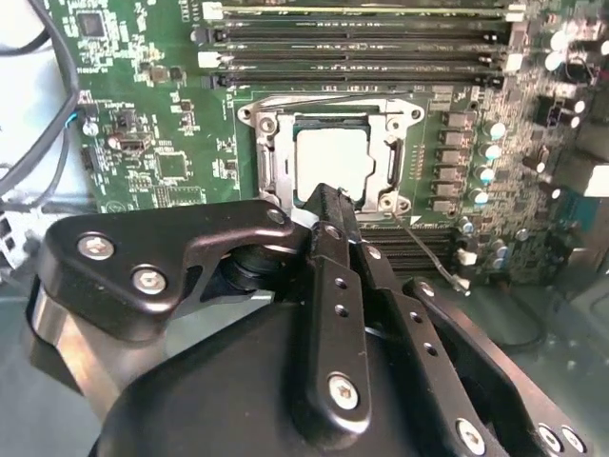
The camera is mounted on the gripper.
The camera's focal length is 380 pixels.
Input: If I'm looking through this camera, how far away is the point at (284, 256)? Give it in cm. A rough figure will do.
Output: Approx. 11 cm
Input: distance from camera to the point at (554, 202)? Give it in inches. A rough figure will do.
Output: Approx. 9 in
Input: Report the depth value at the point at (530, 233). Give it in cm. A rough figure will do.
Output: Approx. 25 cm
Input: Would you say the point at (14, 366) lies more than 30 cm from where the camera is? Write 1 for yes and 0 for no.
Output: 0
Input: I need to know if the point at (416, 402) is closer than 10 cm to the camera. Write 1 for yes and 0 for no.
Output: 1
